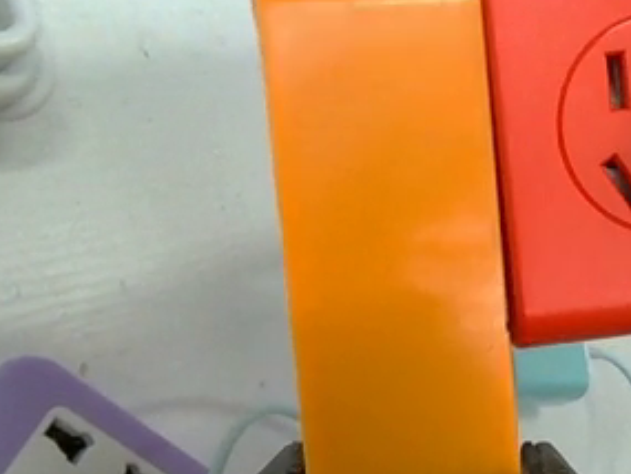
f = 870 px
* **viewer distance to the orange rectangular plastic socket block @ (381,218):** 11.6cm.
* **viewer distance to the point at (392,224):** 11.6cm.
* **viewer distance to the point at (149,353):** 25.2cm.
